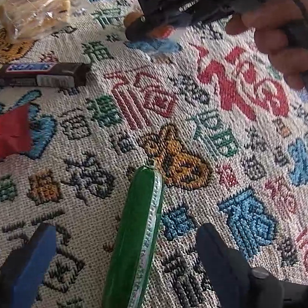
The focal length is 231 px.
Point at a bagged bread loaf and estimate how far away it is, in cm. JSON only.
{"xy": [33, 10], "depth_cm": 17.7}
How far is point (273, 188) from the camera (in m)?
0.161
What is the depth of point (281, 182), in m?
0.164
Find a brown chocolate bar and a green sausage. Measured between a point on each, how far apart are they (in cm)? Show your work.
Brown chocolate bar: at (37, 73), depth ≈ 17.1 cm
Green sausage: at (135, 245), depth ≈ 11.7 cm
Difference across the image ≈ 14.2 cm
Depth difference = 17.1 - 11.7 = 5.4 cm
Total distance = √(difference across the image² + depth difference²) = √(14.2² + 5.4²) = 15.2 cm
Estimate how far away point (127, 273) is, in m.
0.111
